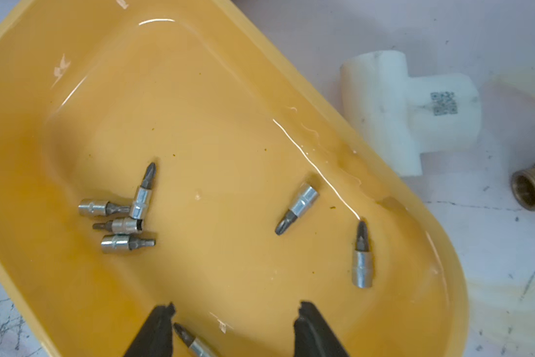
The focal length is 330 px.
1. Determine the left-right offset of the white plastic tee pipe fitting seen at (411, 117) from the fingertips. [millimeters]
right by 87
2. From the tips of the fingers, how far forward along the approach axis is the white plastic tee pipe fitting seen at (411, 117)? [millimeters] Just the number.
84
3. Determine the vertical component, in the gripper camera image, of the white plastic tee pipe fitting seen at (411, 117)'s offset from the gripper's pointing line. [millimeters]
up by 23
